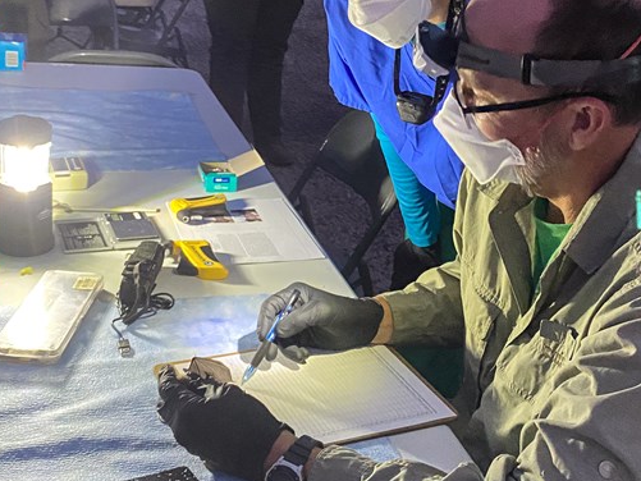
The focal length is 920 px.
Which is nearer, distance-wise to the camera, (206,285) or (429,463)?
(429,463)

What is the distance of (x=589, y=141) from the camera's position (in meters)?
1.17

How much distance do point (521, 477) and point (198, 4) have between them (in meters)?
6.04

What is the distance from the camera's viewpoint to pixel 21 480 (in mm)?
1052

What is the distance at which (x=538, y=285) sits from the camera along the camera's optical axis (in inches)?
51.1

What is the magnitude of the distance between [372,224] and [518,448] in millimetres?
1125

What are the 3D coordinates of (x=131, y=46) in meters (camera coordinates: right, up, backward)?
(-0.82, 0.84, -3.99)

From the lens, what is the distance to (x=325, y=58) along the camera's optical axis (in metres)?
5.79

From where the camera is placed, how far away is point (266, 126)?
404 cm

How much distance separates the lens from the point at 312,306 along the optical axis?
138 centimetres

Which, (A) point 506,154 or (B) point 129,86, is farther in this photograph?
(B) point 129,86

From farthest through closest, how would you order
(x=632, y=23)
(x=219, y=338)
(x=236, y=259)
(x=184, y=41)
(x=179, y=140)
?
(x=184, y=41)
(x=179, y=140)
(x=236, y=259)
(x=219, y=338)
(x=632, y=23)

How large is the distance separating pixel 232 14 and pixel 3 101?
1.76 metres

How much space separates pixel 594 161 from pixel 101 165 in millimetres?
1142

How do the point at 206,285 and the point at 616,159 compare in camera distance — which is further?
the point at 206,285

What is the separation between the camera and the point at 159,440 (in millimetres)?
1148

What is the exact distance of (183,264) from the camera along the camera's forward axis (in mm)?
1565

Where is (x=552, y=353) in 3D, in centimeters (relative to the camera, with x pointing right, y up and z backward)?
(31, -15, -121)

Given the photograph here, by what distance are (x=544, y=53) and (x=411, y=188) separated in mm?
980

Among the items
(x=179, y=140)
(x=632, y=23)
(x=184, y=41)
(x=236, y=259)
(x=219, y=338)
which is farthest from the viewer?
(x=184, y=41)

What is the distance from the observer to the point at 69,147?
6.69ft

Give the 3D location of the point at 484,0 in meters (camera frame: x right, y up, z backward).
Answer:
(0.21, 0.31, -1.17)

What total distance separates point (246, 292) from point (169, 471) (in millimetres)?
484
